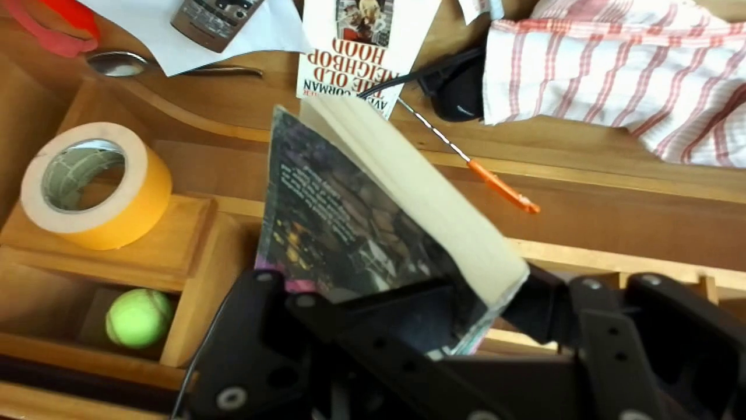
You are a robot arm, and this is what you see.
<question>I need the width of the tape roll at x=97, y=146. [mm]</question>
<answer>127 mm</answer>
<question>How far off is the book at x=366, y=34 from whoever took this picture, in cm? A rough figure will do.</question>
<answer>38 cm</answer>
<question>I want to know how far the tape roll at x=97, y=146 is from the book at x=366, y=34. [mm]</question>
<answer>290 mm</answer>
